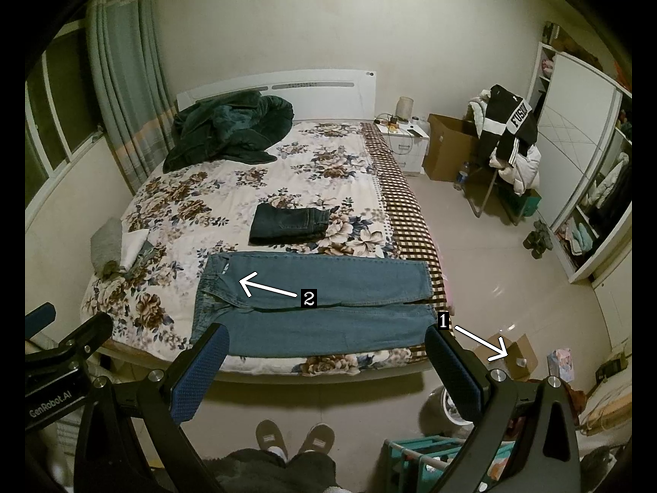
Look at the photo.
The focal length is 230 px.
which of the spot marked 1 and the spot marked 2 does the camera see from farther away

spot marked 1

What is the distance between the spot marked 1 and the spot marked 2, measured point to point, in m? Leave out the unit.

1.412

